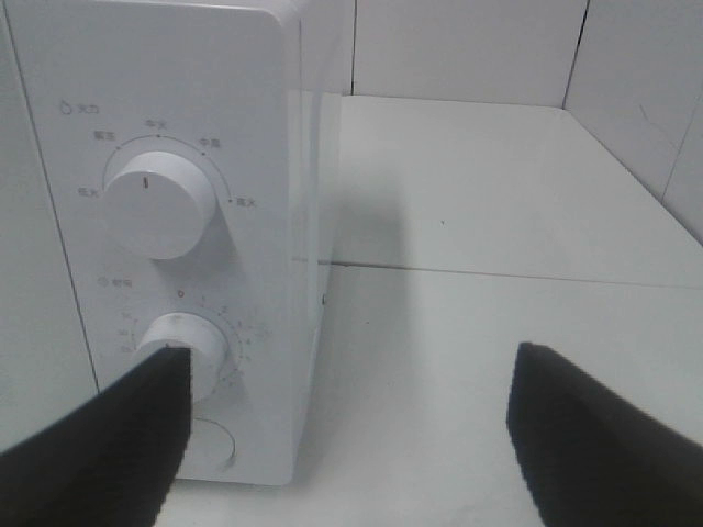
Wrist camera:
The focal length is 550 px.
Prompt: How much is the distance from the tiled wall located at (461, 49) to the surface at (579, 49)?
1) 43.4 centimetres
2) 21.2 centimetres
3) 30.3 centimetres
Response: 2)

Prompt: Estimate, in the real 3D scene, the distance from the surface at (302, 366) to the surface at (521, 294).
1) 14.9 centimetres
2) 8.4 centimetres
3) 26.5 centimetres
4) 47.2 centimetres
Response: 3)

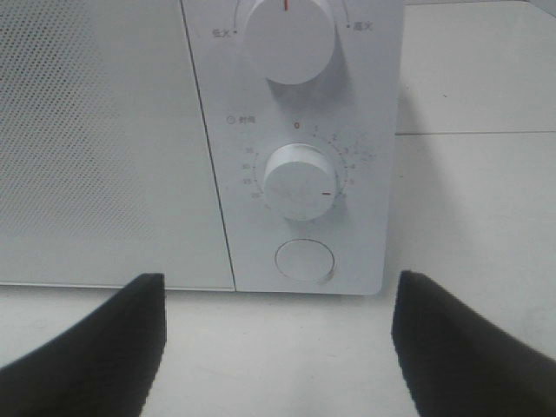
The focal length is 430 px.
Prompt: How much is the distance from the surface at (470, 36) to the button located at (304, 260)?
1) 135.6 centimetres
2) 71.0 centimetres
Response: 2)

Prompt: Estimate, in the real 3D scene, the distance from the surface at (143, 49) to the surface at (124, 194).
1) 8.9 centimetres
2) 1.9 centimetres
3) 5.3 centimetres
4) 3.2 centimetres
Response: 1)

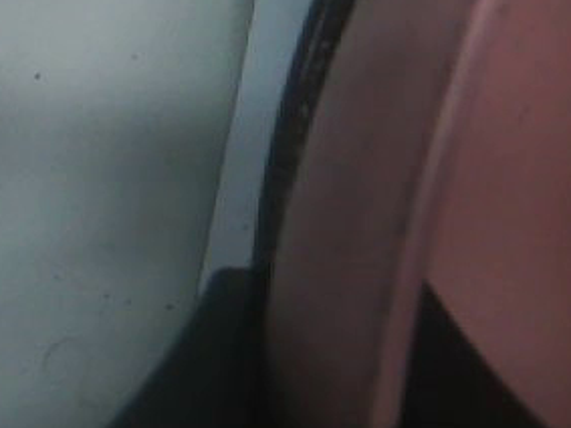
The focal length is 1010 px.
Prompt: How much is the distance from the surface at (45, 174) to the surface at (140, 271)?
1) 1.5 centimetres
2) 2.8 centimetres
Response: 2)

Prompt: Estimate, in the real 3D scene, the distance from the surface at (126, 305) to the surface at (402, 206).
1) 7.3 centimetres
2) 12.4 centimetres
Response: 2)

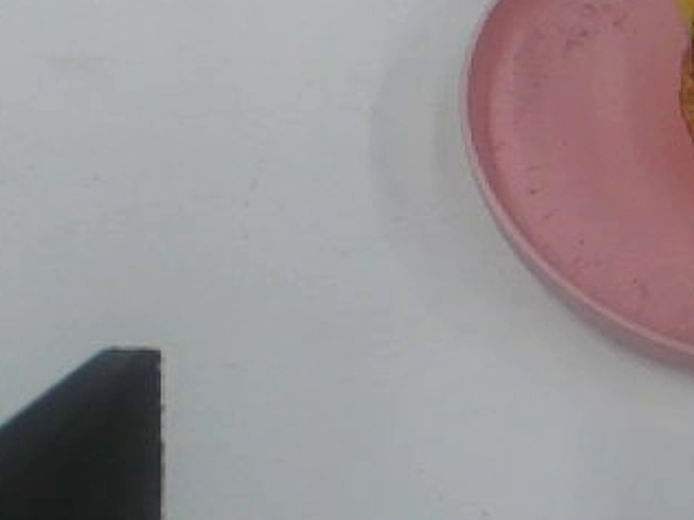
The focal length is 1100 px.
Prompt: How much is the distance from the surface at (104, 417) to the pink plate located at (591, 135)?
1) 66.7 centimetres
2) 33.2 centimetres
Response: 2)

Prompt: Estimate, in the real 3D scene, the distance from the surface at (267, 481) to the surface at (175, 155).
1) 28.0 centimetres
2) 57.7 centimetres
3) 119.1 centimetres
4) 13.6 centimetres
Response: 4)

